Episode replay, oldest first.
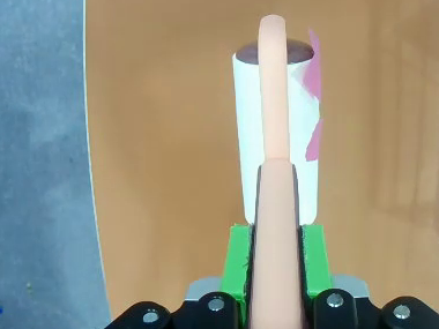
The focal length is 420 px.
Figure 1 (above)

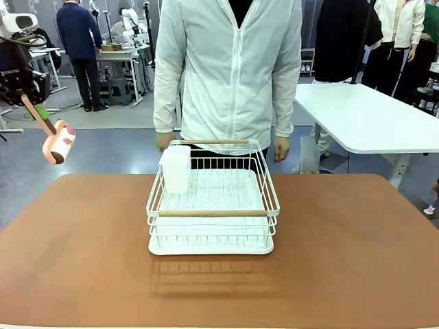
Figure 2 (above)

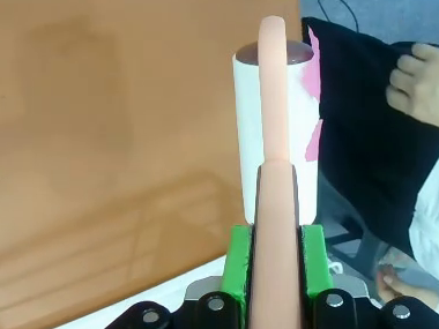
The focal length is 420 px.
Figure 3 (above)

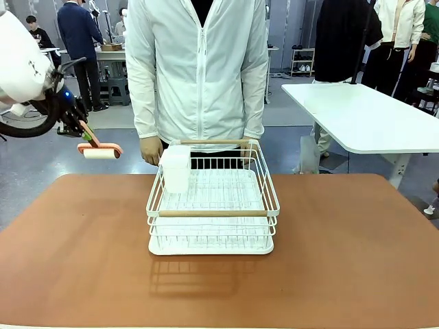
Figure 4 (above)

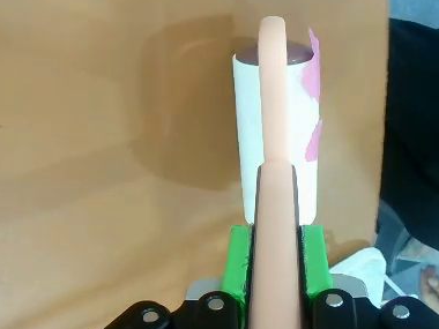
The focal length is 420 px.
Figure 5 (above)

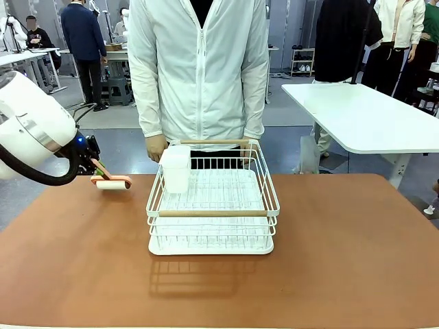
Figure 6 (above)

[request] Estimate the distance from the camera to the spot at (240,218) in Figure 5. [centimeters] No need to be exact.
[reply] Somewhere near 29 centimetres.
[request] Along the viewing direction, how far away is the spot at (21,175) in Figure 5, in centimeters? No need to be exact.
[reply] Around 20 centimetres.
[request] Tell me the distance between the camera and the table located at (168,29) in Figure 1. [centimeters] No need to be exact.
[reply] 43 centimetres or so.
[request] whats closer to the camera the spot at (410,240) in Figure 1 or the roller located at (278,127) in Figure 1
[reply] Looks like the roller located at (278,127) in Figure 1.
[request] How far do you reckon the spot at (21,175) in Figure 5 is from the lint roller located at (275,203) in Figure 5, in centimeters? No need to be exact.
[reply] Roughly 14 centimetres in a straight line.
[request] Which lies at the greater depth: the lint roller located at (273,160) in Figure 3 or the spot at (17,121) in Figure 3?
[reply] Farther: the spot at (17,121) in Figure 3
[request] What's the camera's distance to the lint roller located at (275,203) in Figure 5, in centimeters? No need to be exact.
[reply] Maybe 15 centimetres.
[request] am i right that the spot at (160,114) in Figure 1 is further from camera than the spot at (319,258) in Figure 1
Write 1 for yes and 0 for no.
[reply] 1
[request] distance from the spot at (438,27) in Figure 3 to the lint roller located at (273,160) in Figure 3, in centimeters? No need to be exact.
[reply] Around 176 centimetres.
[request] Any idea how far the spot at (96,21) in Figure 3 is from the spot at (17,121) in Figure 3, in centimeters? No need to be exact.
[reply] ~9 centimetres
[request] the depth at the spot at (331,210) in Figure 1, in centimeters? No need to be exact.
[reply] It's about 47 centimetres away.
